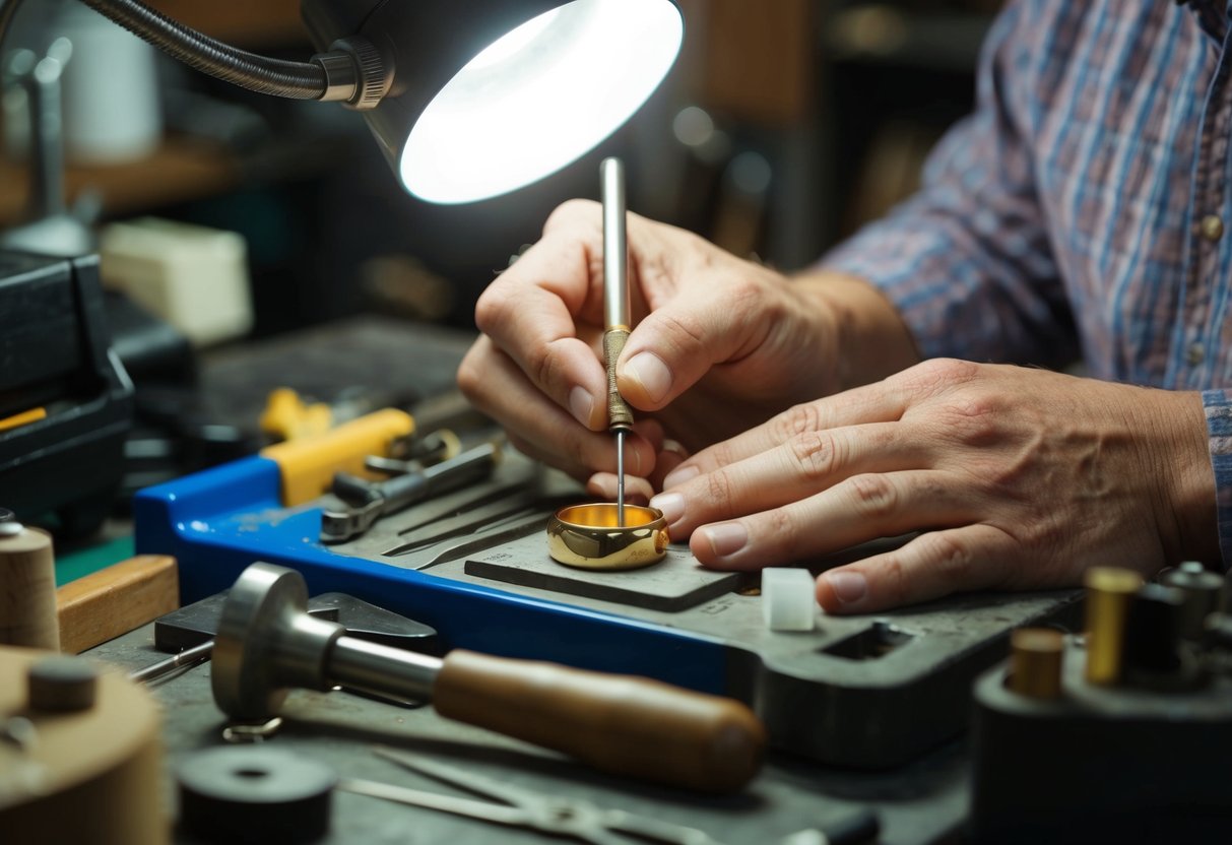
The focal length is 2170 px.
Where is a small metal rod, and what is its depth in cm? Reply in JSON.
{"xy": [613, 310], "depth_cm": 78.4}
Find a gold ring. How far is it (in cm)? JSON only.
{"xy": [607, 536], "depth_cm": 69.1}
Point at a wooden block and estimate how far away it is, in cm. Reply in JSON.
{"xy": [116, 600], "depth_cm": 72.3}
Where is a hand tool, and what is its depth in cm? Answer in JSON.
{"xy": [481, 693], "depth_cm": 61.4}
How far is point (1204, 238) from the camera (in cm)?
89.8
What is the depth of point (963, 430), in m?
0.727
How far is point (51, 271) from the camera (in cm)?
79.1
